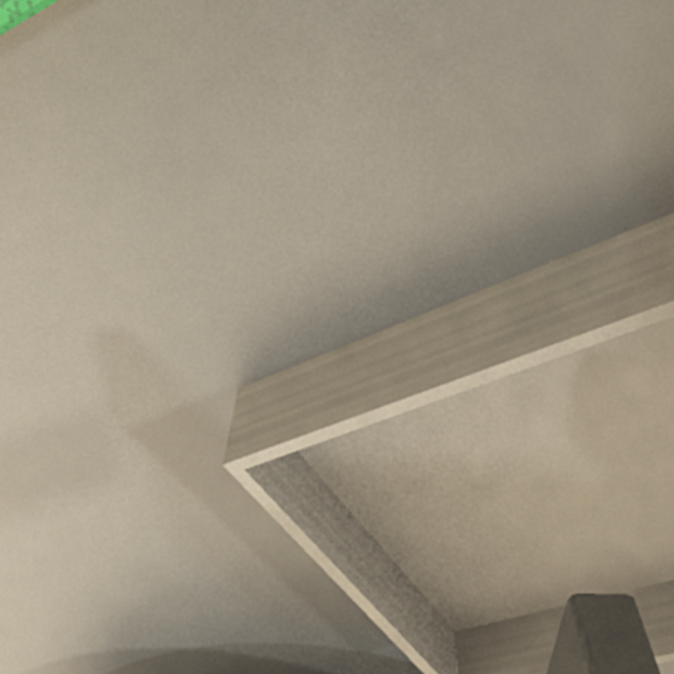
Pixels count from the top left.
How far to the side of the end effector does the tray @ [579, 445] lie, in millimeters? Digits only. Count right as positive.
64

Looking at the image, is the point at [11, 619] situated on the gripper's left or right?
left

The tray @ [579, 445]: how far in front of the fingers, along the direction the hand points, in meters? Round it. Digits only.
0.07

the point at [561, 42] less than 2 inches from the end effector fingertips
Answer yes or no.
No

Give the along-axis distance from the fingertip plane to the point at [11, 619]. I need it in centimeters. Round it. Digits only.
8

